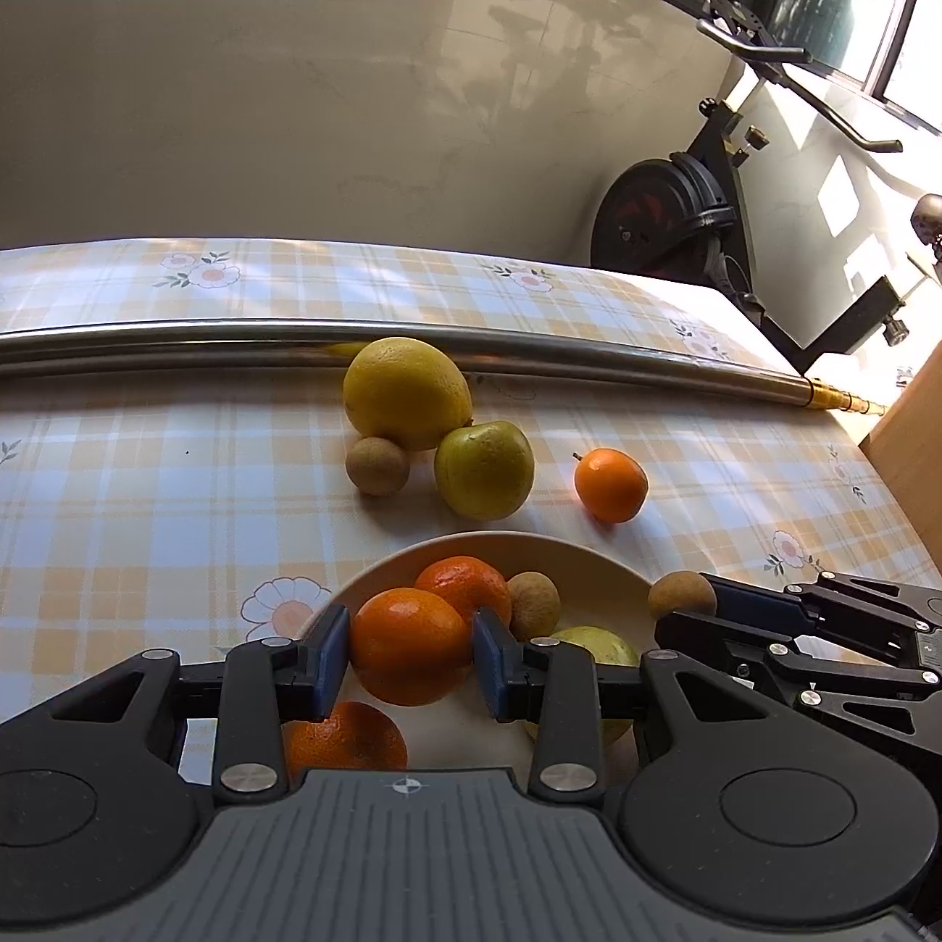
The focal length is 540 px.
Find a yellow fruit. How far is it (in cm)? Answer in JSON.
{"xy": [403, 390], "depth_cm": 24.5}
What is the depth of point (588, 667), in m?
0.093
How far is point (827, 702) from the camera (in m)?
0.117
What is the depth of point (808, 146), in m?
0.862
